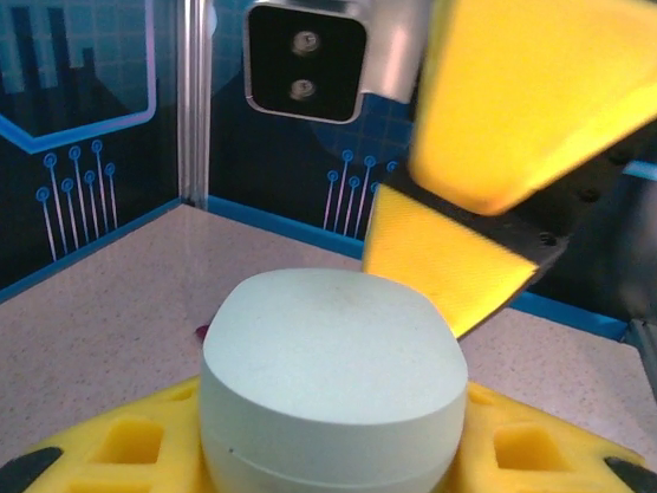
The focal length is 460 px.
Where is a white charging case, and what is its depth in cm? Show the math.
Location: (336, 371)
Edge pixels: (200, 394), (464, 394)
Apparent size = 464 - 200 = 264 px
Physical size ≈ 3.4 cm
Distance = focal length × physical size / apparent size = 460 × 3.4 / 264 = 5.9 cm
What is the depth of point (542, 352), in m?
0.56
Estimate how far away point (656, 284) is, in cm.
61.8
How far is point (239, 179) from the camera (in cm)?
80.9
